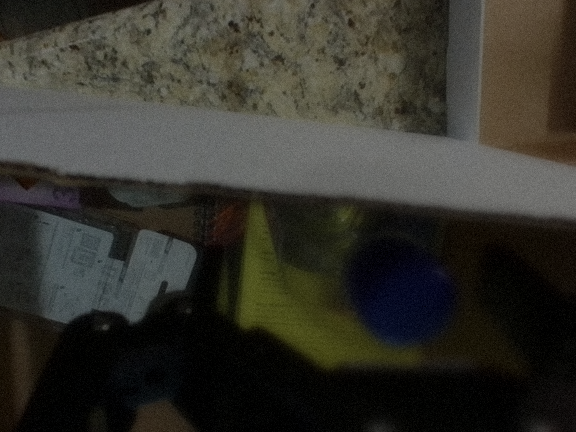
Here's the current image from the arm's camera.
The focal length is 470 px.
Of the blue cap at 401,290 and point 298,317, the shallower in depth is the blue cap at 401,290.
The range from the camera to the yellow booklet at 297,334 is three hundred forty-three millimetres.
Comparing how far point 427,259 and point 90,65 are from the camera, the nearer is point 427,259.
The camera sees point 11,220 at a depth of three hundred ten millimetres.
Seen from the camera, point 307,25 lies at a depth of three hundred twenty-six millimetres.
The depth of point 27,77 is three hundred twelve millimetres.
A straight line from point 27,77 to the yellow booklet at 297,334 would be two hundred sixty-one millimetres long.
